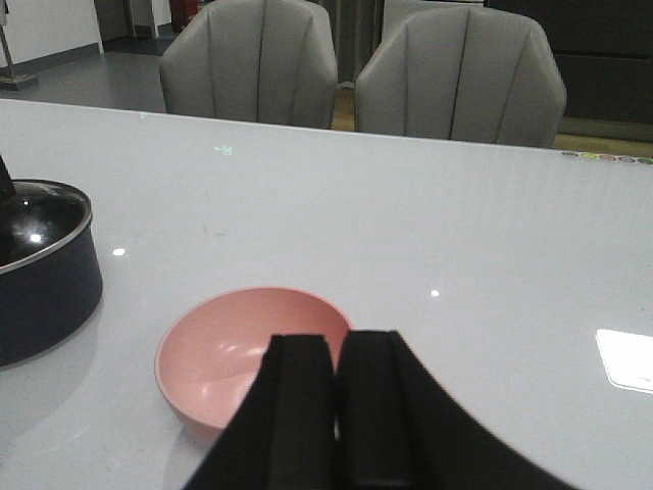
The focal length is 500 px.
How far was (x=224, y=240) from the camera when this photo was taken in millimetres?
572

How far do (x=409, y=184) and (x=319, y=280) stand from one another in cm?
26.2

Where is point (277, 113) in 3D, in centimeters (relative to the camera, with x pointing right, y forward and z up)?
(-13.4, 124.5, 30.0)

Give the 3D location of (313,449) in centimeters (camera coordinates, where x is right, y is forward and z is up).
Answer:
(-0.3, 7.9, -3.4)

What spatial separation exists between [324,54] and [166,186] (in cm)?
59.6

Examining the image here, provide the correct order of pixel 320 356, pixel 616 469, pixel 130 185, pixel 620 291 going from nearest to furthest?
pixel 320 356 → pixel 616 469 → pixel 620 291 → pixel 130 185

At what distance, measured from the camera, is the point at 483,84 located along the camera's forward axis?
1.112m

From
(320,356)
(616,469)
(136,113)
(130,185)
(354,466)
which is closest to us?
(354,466)

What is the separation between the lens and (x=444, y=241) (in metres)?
0.568

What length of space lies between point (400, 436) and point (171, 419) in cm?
31.8

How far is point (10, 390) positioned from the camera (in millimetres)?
383

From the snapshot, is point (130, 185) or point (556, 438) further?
point (130, 185)

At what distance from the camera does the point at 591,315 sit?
45.8 centimetres

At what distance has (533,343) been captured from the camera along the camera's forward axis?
42.7 cm

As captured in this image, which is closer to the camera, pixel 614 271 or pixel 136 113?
pixel 614 271

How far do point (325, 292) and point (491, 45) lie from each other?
844mm

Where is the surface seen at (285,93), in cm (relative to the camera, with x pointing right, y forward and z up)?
(-11.2, 122.3, 34.4)

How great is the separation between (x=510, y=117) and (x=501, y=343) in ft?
2.588

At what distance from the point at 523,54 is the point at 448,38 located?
16.8 cm

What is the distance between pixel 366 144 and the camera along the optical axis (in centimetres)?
85.0

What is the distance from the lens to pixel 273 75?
1230 millimetres

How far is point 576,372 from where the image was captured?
0.399 meters
